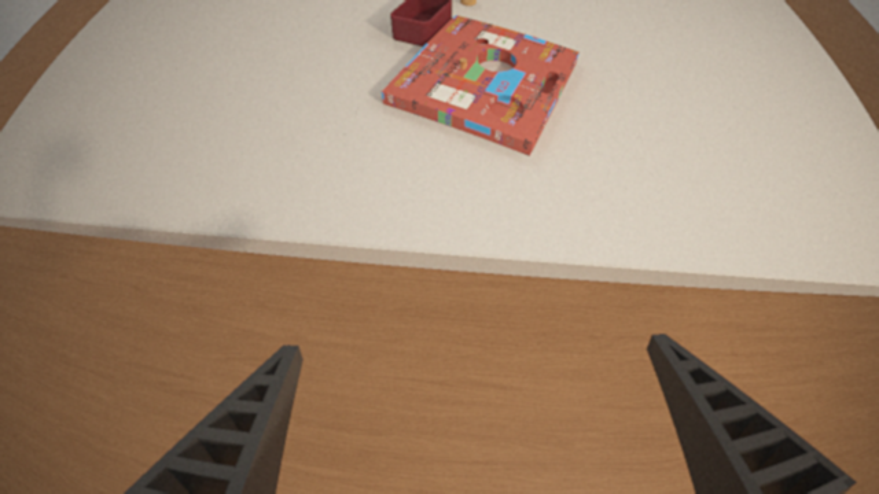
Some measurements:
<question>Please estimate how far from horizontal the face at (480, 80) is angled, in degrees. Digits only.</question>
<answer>0</answer>
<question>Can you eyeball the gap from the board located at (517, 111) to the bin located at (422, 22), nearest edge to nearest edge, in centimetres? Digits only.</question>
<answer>0.5</answer>
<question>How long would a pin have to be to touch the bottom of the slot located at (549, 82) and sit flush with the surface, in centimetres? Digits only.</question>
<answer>1.2</answer>
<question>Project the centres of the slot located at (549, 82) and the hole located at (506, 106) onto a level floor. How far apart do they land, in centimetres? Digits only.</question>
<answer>6.2</answer>
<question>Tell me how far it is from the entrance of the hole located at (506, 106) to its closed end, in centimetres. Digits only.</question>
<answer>0.7</answer>
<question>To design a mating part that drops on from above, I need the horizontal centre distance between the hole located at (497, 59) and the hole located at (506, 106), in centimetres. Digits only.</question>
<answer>7.5</answer>
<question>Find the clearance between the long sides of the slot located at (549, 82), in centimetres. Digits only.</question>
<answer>1.3</answer>
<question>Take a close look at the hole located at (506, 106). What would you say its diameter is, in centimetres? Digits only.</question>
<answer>3.3</answer>
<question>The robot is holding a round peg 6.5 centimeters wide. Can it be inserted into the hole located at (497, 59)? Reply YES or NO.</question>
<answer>NO</answer>
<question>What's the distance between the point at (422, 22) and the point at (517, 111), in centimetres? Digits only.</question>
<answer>15.5</answer>
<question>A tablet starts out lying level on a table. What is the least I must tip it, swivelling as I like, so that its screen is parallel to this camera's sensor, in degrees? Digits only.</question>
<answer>29</answer>
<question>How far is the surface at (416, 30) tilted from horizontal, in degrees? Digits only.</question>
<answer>90</answer>
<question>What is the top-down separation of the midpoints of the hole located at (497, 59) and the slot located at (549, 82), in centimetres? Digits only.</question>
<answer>6.1</answer>
